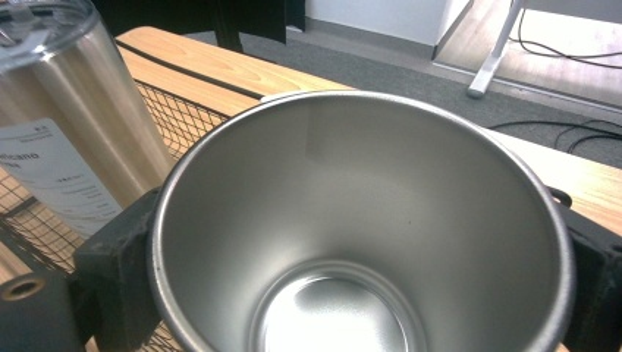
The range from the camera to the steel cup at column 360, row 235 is 115 mm.
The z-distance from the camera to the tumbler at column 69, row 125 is 162 mm.
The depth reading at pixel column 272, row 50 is 1756 mm.
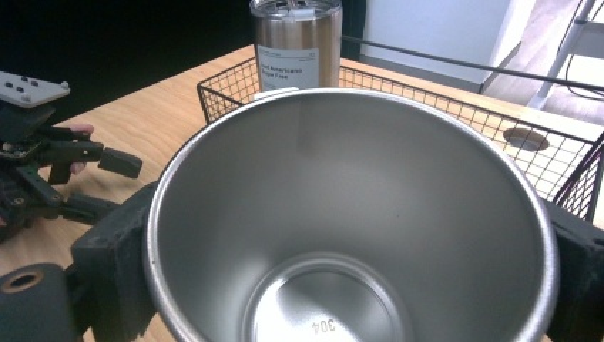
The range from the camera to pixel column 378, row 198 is 107 mm.
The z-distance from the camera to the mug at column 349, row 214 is 114 mm.
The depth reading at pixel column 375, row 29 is 1905 mm.
